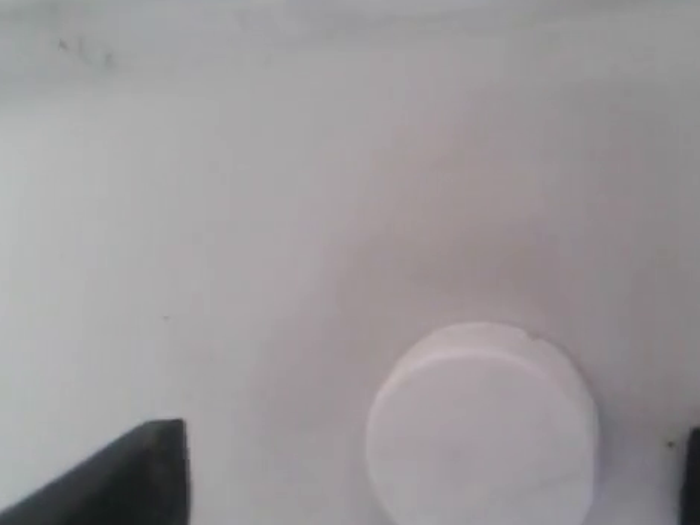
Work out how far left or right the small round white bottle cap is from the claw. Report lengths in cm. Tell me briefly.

Best guess: 0.6 centimeters to the right.

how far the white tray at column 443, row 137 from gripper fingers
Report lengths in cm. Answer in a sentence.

The white tray is 5.5 centimeters away.

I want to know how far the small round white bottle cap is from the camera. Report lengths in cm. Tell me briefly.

Around 12.2 centimeters.

